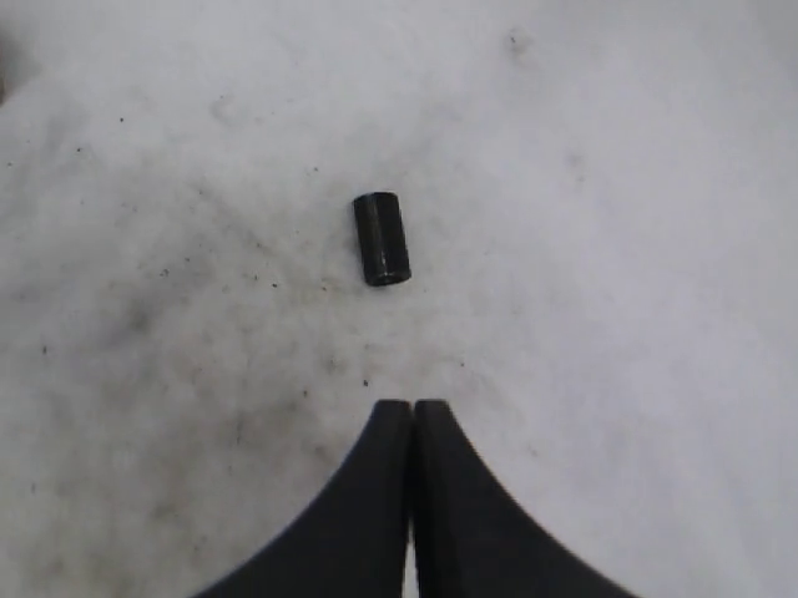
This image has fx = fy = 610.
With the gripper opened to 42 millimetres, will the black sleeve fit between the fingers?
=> Yep.
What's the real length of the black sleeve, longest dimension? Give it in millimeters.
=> 35 millimetres.
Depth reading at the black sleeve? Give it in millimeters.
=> 222 millimetres.
